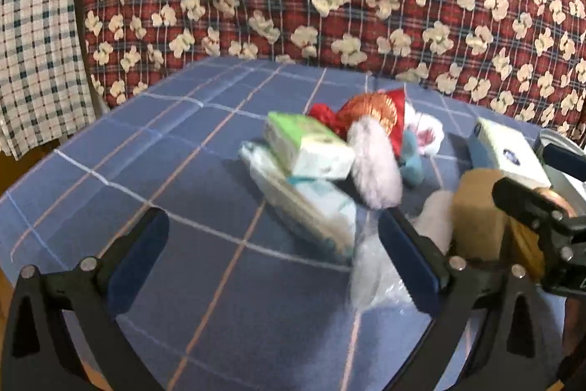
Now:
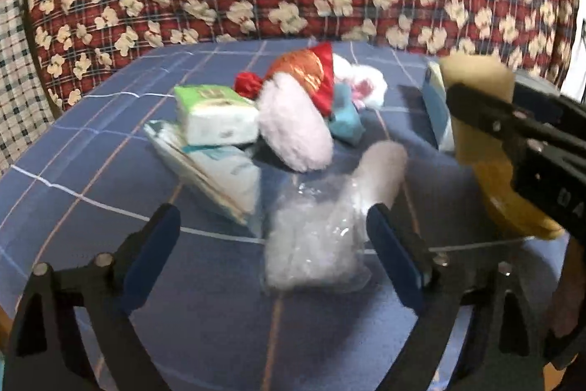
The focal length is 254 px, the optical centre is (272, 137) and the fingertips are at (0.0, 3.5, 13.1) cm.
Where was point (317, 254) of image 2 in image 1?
[397, 284]
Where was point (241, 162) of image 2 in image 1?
[344, 199]
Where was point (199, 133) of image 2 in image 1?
[304, 166]
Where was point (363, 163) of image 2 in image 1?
[428, 209]
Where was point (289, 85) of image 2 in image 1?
[378, 133]
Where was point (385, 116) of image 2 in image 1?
[438, 163]
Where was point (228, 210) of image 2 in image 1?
[329, 241]
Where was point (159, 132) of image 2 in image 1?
[254, 156]
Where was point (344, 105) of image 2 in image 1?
[412, 152]
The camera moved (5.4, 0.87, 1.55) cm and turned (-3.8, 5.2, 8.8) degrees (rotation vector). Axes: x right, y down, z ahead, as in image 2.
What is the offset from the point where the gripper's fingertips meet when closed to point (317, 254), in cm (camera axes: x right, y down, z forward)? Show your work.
Same point in image 1: (397, 284)
Lens distortion: too large to triangulate
Depth ~ 12.0 cm
Right of the camera ~ 2.3 cm
Down from the camera ~ 6.0 cm
From the fingertips = (right, down, depth) - fingertips = (2.3, 6.0, 12.0) - (0.0, 3.5, 13.1) = (2.3, 2.5, -1.1) cm
Between the fingers? no
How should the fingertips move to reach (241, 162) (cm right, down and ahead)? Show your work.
Same point in image 1: (344, 199)
Lens distortion: small
With the camera's turn undone = (344, 199) rotated by (3.8, -5.2, -8.8) degrees = (326, 171)
Shift in x = 326 - 241 = 85 px
Pixels from centre = 326 - 272 = 54 px
Depth = (focal length * move right - pixels from centre * move ahead) / shift = (254 * 5.4 - 54 * 1.55) / 85 = (1371.6 - 83.7) / 85 = 1287.9 / 85 = 15.2 cm
Right of the camera = (x - centre x) * depth / focal length = (241 - 272) * 15.2 / 254 = -1.9 cm
Down from the camera = (y - centre y) * depth / focal length = (162 - 137) * 15.2 / 254 = 1.5 cm
From the fingertips = (right, down, depth) - fingertips = (-1.9, 1.5, 15.2) - (0.0, 3.5, 13.1) = (-1.9, -2.0, 2.1) cm
Between the fingers? no
